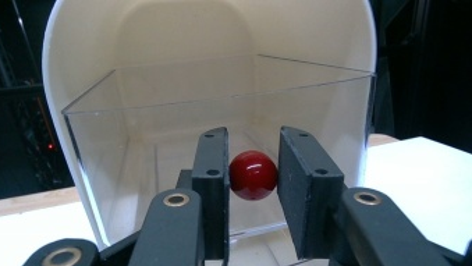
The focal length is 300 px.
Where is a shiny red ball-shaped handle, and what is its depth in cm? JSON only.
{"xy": [252, 174], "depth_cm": 9.9}
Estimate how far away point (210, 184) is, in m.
0.080
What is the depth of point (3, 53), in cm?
167.3
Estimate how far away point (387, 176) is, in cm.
38.9
